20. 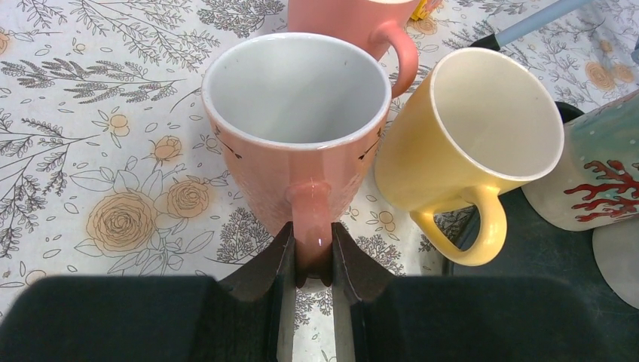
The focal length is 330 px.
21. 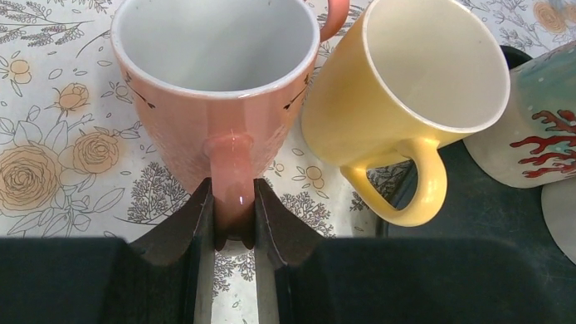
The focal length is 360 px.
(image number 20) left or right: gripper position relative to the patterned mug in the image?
left
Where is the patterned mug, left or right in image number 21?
right
